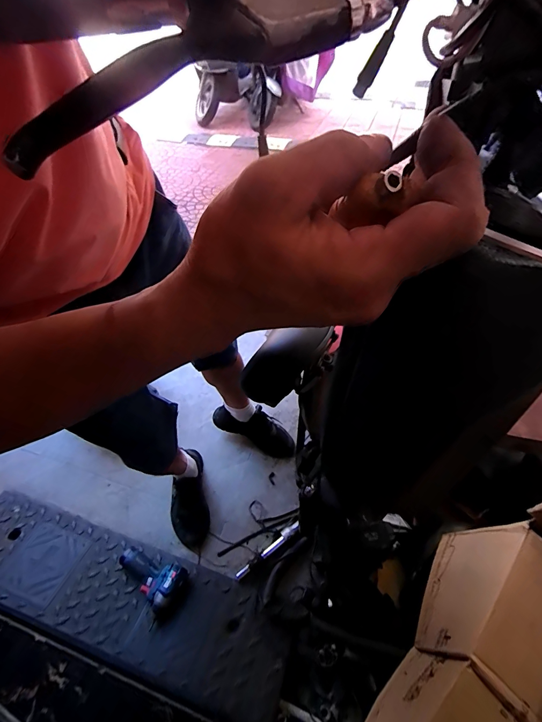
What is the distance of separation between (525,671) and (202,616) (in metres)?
0.684

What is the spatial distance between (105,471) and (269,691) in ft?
2.439

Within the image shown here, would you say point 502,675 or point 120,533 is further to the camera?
point 120,533

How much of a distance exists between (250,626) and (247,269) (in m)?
1.013

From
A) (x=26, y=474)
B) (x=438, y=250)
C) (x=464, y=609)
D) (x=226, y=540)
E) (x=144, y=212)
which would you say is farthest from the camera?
(x=26, y=474)

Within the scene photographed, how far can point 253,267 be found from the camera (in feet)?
0.501

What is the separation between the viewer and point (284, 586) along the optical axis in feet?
3.063

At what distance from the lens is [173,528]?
103.9 centimetres

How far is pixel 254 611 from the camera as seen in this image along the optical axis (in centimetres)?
90.6

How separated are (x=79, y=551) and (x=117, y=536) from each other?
0.102 meters

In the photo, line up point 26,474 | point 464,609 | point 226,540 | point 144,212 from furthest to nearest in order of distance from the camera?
point 26,474
point 226,540
point 464,609
point 144,212

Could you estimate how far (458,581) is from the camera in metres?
0.661

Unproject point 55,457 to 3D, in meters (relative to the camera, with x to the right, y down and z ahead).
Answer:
(-0.697, 0.312, 1.129)

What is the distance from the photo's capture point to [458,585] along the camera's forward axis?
65.3 centimetres

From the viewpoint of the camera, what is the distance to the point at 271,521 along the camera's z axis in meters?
1.034

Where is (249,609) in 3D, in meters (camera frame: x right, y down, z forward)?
(-0.056, 0.645, 0.907)

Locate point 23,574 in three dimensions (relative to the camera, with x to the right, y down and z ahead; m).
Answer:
(-0.667, 0.575, 0.941)

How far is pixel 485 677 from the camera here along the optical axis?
48.5 centimetres

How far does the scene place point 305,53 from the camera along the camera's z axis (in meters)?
0.154

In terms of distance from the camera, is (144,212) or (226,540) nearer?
(144,212)

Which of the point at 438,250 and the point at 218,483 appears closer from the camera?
the point at 438,250

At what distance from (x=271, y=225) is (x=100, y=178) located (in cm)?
27.3

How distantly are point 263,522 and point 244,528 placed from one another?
5.5 cm
